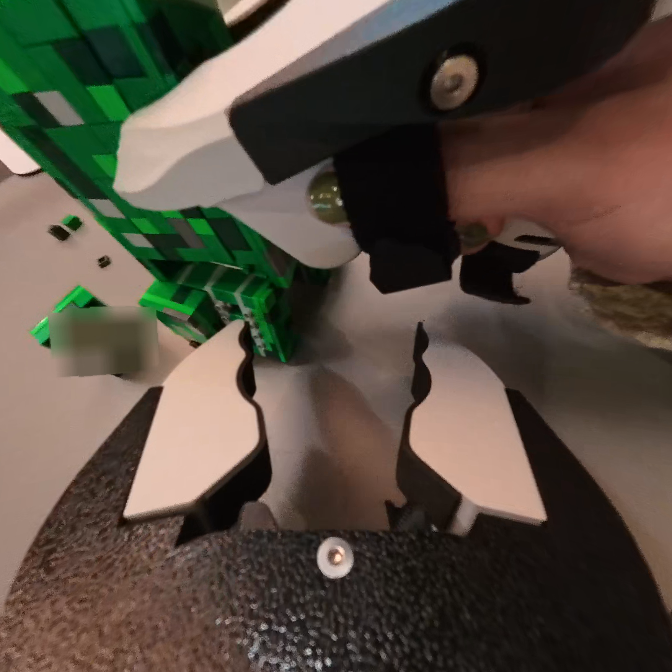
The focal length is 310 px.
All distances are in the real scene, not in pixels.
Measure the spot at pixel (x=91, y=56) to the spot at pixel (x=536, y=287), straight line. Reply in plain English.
Approximately 19.8 centimetres.
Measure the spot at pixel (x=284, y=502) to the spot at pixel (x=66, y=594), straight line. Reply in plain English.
Approximately 10.5 centimetres.
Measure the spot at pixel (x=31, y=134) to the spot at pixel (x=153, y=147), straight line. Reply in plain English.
Approximately 5.0 centimetres.
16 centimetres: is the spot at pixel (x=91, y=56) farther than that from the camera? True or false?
false
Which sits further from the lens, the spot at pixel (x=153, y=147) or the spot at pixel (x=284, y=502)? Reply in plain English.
The spot at pixel (x=284, y=502) is further away.
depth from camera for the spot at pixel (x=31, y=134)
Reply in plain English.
Roughly 8.5 centimetres.
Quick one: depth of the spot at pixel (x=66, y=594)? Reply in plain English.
Roughly 4.7 centimetres.
